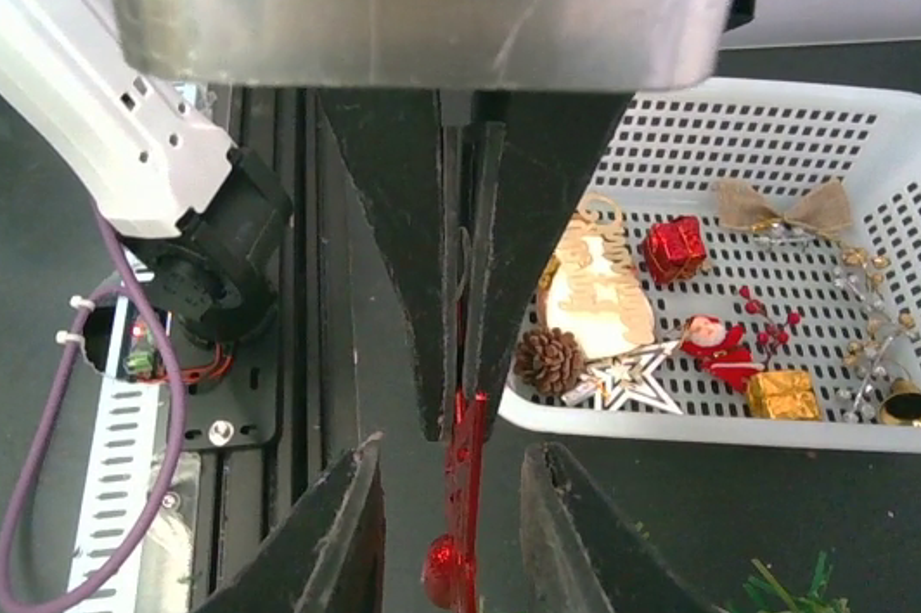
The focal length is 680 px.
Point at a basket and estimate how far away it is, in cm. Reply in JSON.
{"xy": [916, 172], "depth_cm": 48.9}
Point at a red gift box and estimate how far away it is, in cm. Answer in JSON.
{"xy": [674, 250], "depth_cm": 48.1}
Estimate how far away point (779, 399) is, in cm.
42.2
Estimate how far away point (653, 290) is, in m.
0.50
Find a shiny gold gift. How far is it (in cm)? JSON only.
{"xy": [781, 395], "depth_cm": 42.3}
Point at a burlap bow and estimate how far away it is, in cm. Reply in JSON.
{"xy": [819, 213], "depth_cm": 52.9}
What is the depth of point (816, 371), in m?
0.47
